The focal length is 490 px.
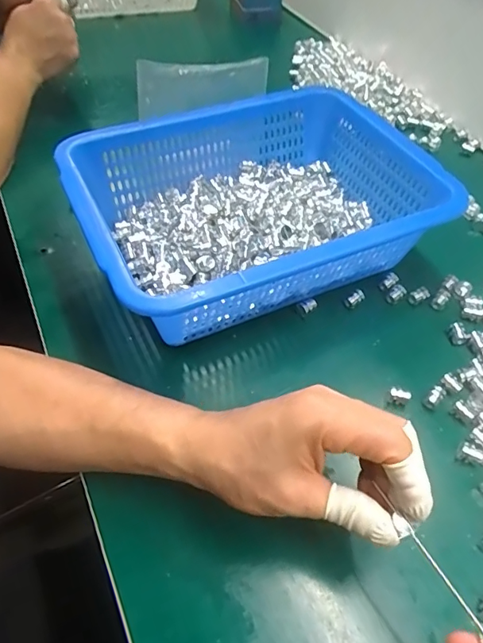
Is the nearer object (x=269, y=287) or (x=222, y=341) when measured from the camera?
(x=269, y=287)

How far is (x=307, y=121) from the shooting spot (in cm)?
51.8

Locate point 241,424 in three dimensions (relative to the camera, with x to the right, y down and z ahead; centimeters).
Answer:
(0.0, 5.8, 27.6)

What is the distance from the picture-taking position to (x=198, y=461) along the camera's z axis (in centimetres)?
27.6

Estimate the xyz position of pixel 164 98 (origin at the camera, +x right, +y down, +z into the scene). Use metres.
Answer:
(-0.071, -0.204, 0.446)

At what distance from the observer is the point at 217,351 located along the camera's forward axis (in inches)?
17.21

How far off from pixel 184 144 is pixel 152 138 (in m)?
0.036

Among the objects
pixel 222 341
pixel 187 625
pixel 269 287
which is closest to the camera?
pixel 187 625

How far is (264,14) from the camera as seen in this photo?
0.862 m

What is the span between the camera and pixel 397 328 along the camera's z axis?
0.436 meters

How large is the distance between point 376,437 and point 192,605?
155 mm

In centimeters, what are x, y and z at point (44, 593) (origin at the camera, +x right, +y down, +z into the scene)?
(-18.3, 25.4, 45.5)

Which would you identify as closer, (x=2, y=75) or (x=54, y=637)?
(x=54, y=637)

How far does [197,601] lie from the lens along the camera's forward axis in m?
0.295

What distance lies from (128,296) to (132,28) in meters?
0.726

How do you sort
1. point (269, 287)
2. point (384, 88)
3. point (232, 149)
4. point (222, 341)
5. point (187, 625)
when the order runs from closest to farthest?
point (187, 625), point (269, 287), point (222, 341), point (232, 149), point (384, 88)

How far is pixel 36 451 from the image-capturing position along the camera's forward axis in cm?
31.1

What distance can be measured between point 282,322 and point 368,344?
7.7cm

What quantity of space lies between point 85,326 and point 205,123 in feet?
0.745

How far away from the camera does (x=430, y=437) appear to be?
371mm

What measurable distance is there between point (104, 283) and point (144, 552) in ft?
0.807

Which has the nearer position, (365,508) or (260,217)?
(365,508)

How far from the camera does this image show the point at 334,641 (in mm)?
285
